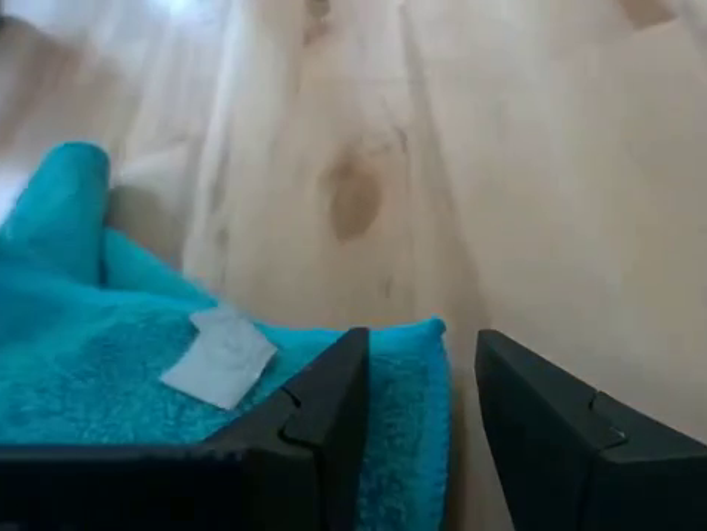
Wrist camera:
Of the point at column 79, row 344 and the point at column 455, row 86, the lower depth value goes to the point at column 79, row 344.
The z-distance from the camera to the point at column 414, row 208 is 13.9 cm.
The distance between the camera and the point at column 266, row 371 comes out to 12.2 cm.
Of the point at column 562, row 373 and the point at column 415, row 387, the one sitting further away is the point at column 415, row 387.
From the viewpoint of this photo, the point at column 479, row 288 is 11.8 cm away.
